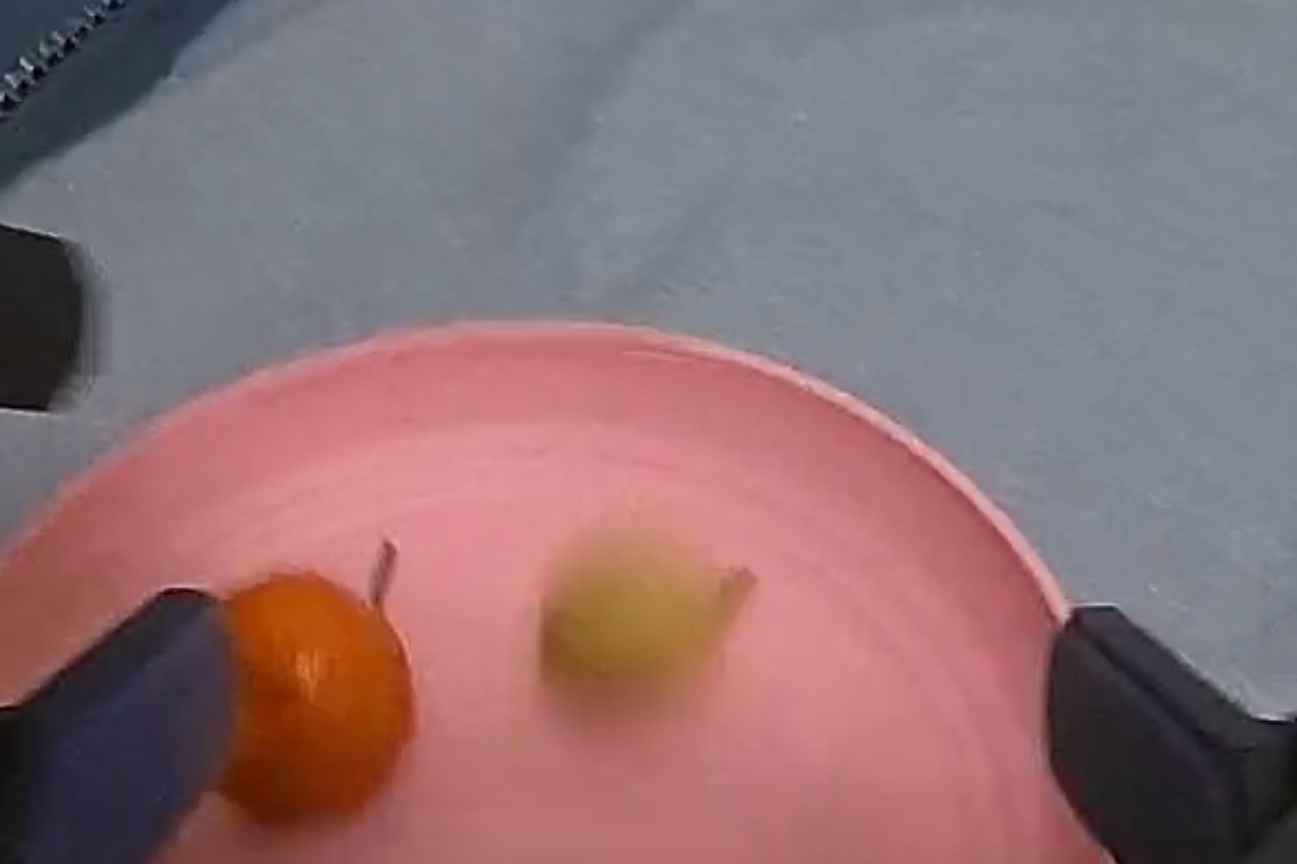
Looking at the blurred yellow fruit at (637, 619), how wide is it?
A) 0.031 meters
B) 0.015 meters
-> A)
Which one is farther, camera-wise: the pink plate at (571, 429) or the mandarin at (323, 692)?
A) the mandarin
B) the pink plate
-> B)
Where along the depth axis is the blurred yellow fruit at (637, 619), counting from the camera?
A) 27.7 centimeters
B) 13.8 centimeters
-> A)
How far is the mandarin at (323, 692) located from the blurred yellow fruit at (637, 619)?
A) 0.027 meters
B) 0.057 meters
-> B)
